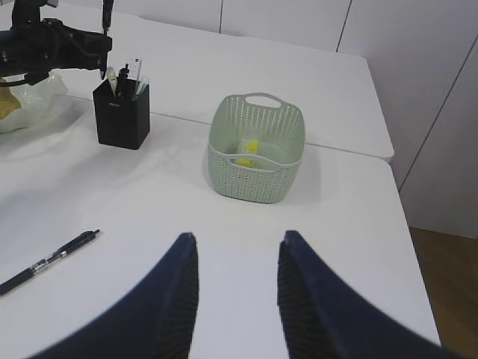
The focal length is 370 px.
how far left or right do the fingers have to go to be in line with the black pen @ (88, 235)
Use cm. Tell me briefly.
Answer:
Roughly 19.4 centimeters to the left for the black pen @ (88, 235).
How far is the black pen @ (88, 235) beyond where the jaws currently end, along the gripper axis in cm? Tell me briefly.
Answer:
It's 31.8 centimeters.
